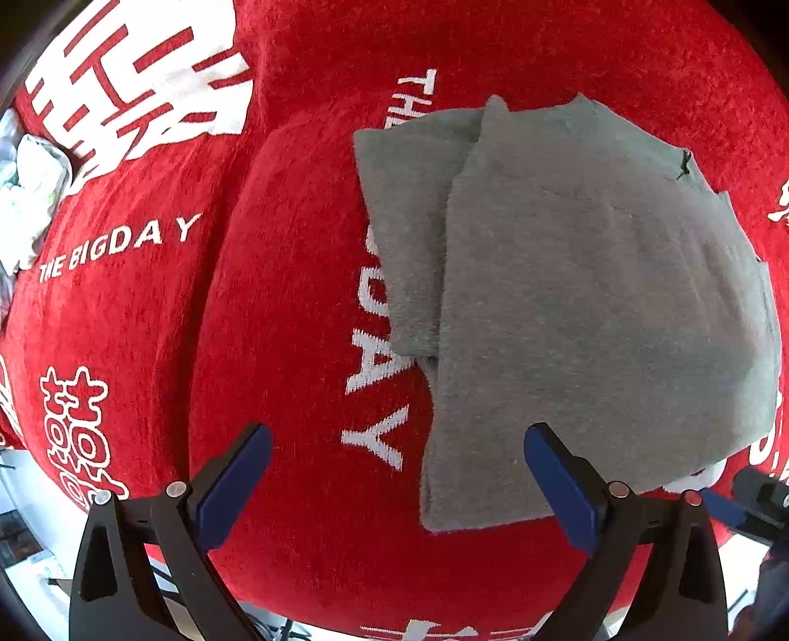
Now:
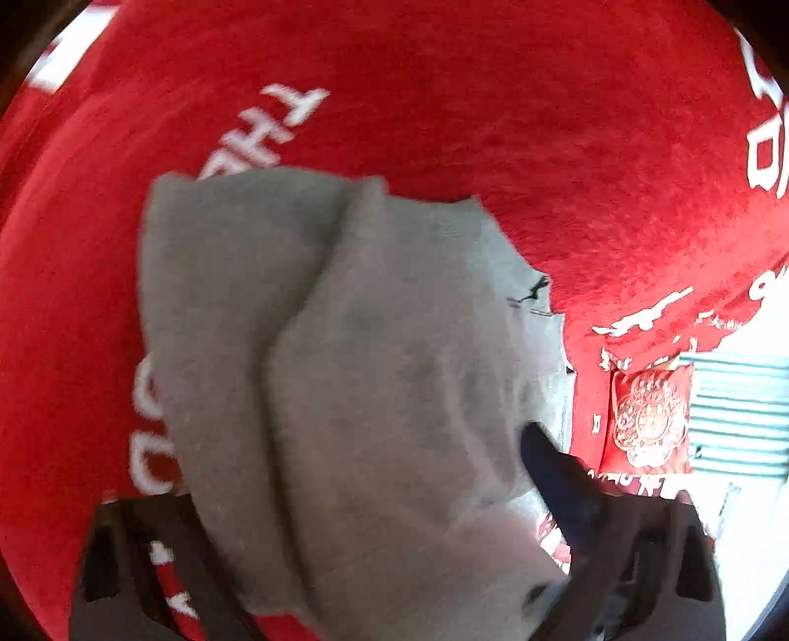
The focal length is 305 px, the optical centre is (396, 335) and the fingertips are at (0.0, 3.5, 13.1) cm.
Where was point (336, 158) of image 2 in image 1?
[466, 100]
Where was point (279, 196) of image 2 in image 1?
[437, 124]
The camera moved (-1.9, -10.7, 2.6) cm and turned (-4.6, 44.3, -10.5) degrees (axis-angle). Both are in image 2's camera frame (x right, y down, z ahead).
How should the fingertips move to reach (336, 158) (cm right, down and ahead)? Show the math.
Match in image 1: (466, 100)
Lens distortion: too large to triangulate
Depth ≈ 14.6 cm
Right of the camera ≈ -3.3 cm
Down from the camera ≈ -9.8 cm
From the fingertips = (right, down, depth) - fingertips = (-3.3, -9.8, 14.6) - (0.0, 3.5, 13.1) = (-3.3, -13.3, 1.5) cm
Would the fingertips close on that exact spot? no
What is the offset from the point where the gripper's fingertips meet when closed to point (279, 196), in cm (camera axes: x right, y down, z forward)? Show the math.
Match in image 1: (437, 124)
Lens distortion: too large to triangulate
Depth ≈ 12.6 cm
Right of the camera ≈ -5.5 cm
Down from the camera ≈ -6.6 cm
From the fingertips = (right, down, depth) - fingertips = (-5.5, -6.6, 12.6) - (0.0, 3.5, 13.1) = (-5.5, -10.1, -0.5) cm
Would the fingertips close on that exact spot? no
